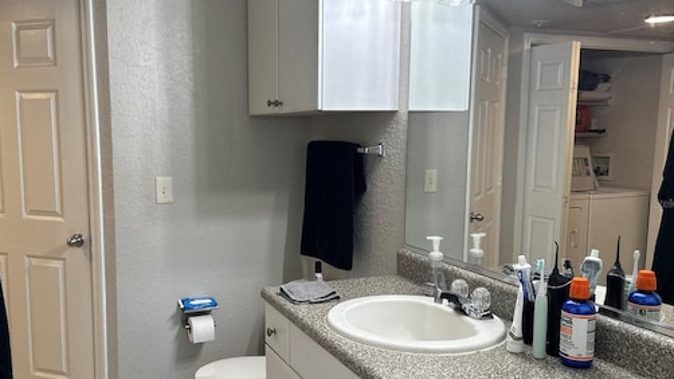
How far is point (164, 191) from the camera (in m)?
2.63
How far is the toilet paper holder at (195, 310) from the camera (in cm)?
272.3
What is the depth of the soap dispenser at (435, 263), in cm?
187.3
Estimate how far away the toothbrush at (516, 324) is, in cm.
139.3
